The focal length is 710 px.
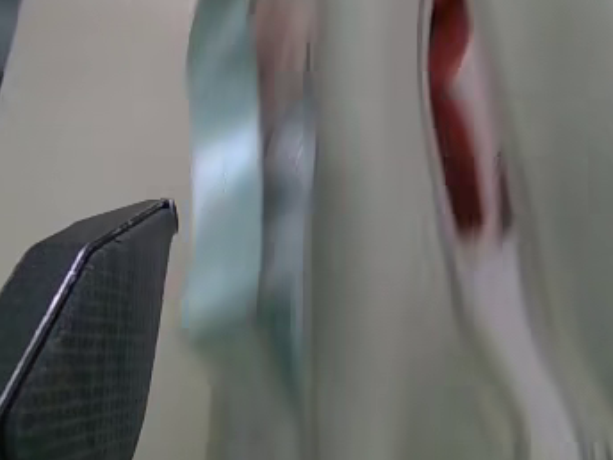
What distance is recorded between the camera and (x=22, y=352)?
0.06 meters

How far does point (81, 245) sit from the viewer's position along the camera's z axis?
0.08 metres

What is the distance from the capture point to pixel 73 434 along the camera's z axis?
0.07 meters

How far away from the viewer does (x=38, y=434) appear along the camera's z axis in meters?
0.06

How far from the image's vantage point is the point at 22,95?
11.94 inches

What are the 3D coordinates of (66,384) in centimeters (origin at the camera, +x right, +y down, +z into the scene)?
(-2.2, 1.4, 6.9)

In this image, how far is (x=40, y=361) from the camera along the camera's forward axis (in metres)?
0.06

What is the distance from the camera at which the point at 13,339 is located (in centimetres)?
6.5

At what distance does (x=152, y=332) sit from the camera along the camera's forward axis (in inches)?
3.71

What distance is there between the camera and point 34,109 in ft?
0.99
